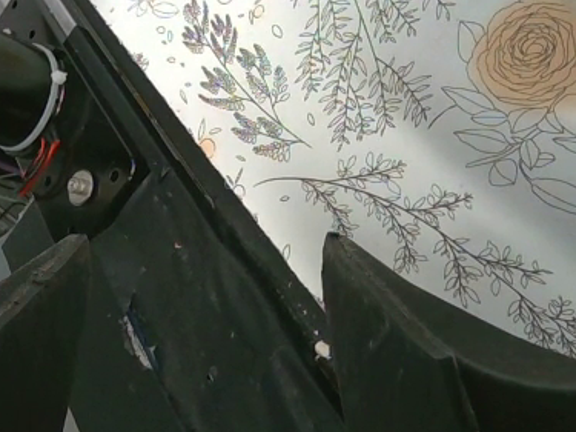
(1) From where the camera is, is the spot at [74, 151] the more distant one compared to the spot at [2, 375]? Reply YES or NO.
Solution: YES
(2) For the spot at [329, 402] and the spot at [260, 14], whose distance to the camera is larger?
Solution: the spot at [260, 14]
(3) I want to know how far the spot at [175, 337] is from the camera.
Solution: 26.7 cm
(4) What's the camera's distance to the spot at [559, 114]?
Solution: 19.7 cm
(5) Estimate depth: the spot at [251, 16].
Solution: 27.2 cm
(6) How far is the spot at [74, 151] from the spot at [2, 375]?
Solution: 25.3 cm
